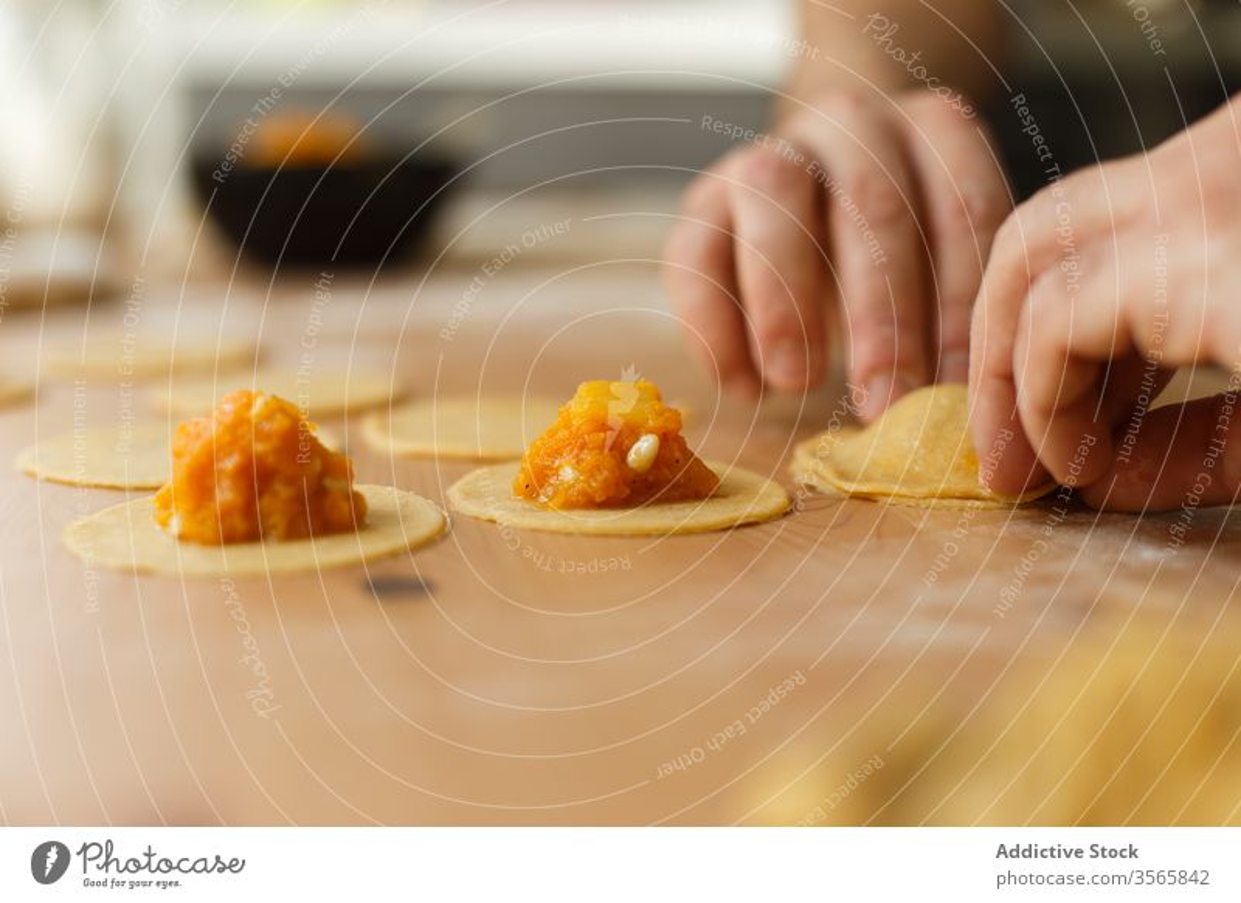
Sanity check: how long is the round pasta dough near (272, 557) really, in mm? Maybe 89 mm.
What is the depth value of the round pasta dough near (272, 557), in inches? That's 18.9 in.
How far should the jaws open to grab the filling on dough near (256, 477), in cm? 4.2 cm or so.
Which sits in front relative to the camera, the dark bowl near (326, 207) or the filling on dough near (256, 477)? The filling on dough is closer to the camera.
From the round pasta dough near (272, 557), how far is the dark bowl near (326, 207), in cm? Straight line: 51.7 cm.
